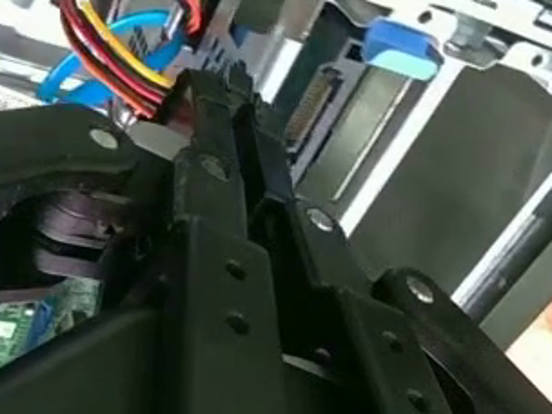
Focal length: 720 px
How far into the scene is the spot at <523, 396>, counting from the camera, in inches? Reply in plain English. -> Along the camera's viewing axis, the spot at <523, 396> is 4 inches out.
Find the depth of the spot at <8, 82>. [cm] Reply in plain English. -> The spot at <8, 82> is at a depth of 31 centimetres.
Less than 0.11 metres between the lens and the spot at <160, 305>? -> yes
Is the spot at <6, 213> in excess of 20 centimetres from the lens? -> no
